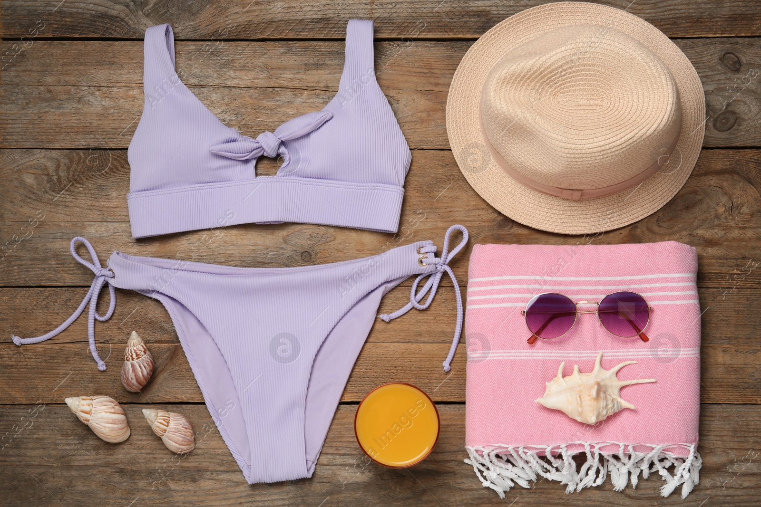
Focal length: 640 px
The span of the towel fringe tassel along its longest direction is 26.1 cm.
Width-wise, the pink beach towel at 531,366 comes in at 25.9 cm.
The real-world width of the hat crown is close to 21.0 cm.
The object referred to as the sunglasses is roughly 13.6 cm long.
